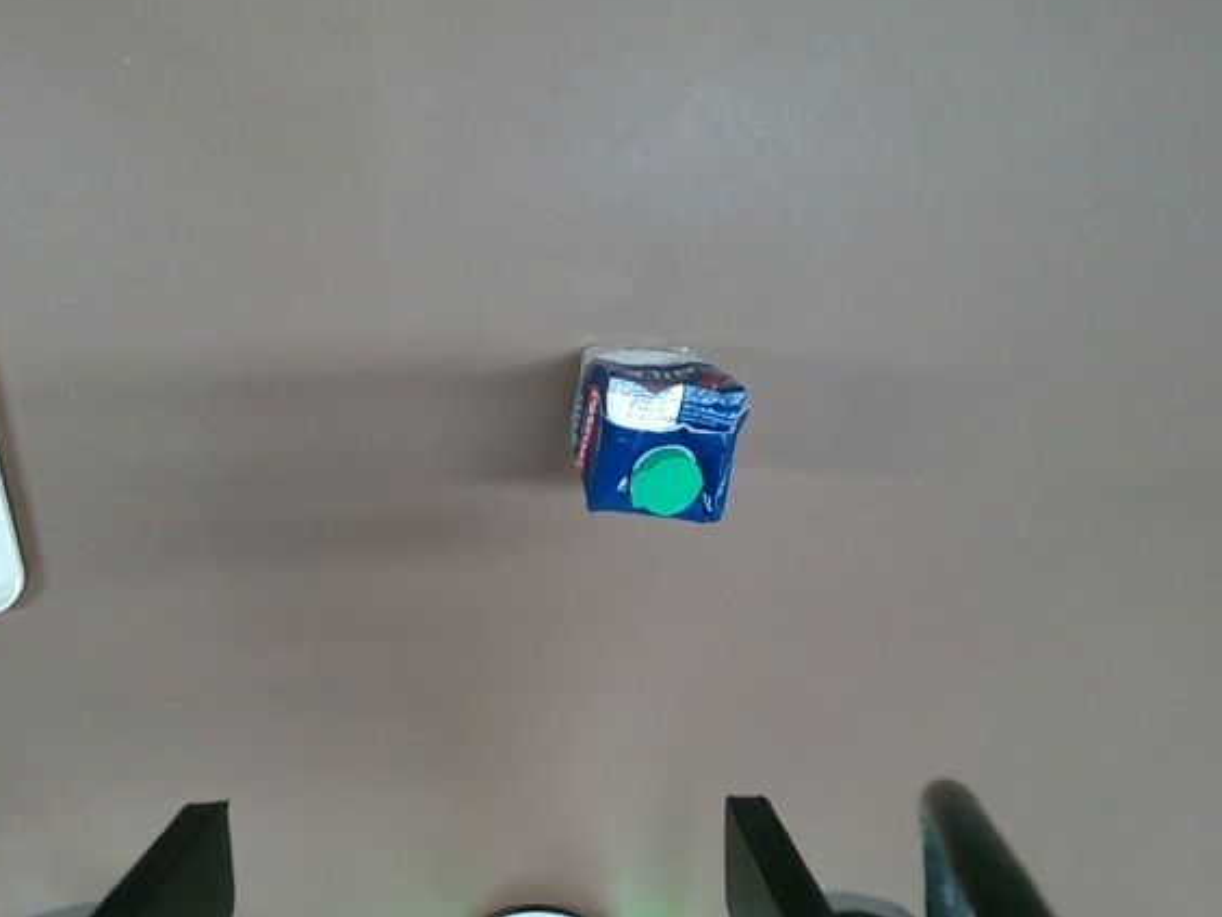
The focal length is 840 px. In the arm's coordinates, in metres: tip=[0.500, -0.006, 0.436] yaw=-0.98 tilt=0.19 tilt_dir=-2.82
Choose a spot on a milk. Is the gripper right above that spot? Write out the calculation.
Milk: at (657, 443)
Where the gripper would land: (542, 406)
Offset right in the image ≈ 0.058 m
Offset up in the image ≈ 0.019 m (measured parallel to the ground, though from here the point appears below the landing spot)
Image right, in the arm's axes = (cos(yaw), sin(yaw)) = (cos(-0.98), sin(-0.98)) = (0.557, -0.830)
Image up, in the arm's axes = (-sin(yaw), cos(yaw)) = (0.830, 0.557)
Move = offset right × image right + offset up × image up = 0.058 × (0.557, -0.830) + 0.019 × (0.830, 0.557) = (0.048, -0.038) m
Goal = tip + move = (0.500, -0.006) + (0.048, -0.038) = (0.548, -0.044) m
Distance to move = √(0.048² + (-0.038)²) = 0.061 m
Lined up (within 0.02 m)? 0.061 ≥ 0.02, so no
